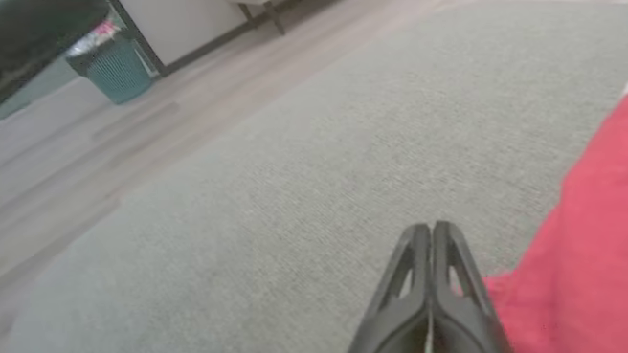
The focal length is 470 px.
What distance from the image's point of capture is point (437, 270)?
0.084 meters

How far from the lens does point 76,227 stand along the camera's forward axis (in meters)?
1.462

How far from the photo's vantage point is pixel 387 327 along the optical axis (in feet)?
0.243

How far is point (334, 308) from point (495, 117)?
0.437 ft

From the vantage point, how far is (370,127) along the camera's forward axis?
0.302 m

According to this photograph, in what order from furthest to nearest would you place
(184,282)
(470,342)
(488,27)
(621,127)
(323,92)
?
(323,92), (488,27), (184,282), (621,127), (470,342)

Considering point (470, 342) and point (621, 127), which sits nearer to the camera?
point (470, 342)

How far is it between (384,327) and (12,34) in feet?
0.374

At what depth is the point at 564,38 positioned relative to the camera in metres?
0.289

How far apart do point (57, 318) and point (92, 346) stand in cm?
6.2

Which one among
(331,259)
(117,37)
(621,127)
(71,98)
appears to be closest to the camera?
(621,127)

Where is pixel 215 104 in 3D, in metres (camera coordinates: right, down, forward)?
(-0.327, -0.247, 1.772)

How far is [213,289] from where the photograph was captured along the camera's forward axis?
249mm

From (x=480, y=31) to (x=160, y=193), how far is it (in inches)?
10.93

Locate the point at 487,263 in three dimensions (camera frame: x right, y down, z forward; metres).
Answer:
(0.064, 0.033, 0.167)

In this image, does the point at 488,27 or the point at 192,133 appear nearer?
the point at 488,27

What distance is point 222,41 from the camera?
93.77 inches

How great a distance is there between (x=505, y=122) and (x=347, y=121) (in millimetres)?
121

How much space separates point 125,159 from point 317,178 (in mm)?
1570

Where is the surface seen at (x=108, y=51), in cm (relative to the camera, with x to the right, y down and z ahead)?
(-81.4, -50.8, 217.6)

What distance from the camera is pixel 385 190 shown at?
0.238 metres

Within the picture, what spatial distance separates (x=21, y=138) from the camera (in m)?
2.617
